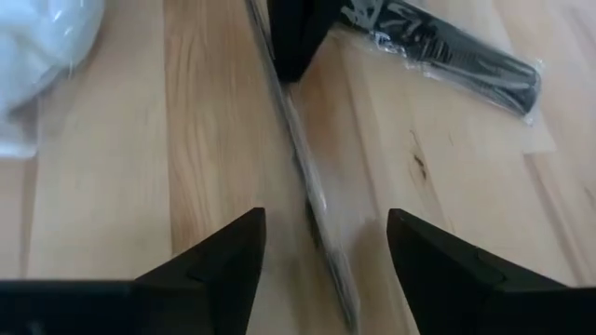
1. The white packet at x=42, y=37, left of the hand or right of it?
Left.
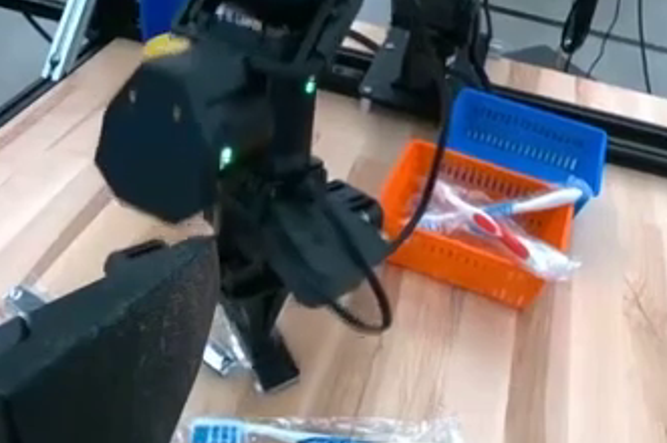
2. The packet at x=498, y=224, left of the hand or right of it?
Right.
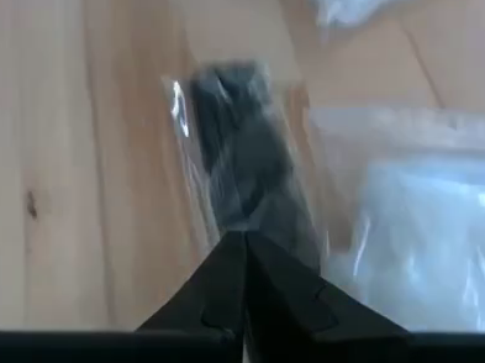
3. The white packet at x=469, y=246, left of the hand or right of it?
Right.
